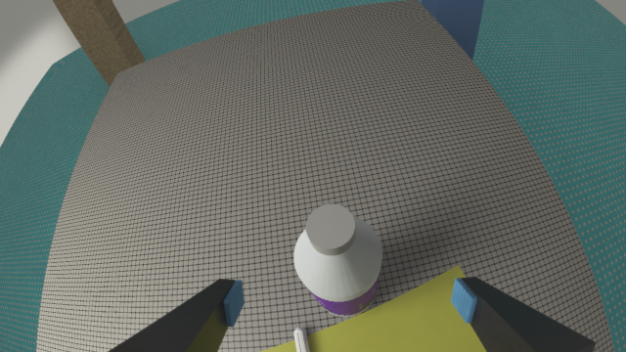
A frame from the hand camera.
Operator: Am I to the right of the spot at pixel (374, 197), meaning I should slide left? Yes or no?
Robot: no
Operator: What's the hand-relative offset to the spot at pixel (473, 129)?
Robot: right 8.8 inches, up 2.7 inches, forward 13.3 inches
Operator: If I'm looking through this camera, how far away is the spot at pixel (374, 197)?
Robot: ~15.2 inches
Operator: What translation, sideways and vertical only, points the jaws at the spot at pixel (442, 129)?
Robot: right 6.7 inches, up 2.6 inches
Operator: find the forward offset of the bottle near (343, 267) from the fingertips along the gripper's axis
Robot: ~3.4 inches
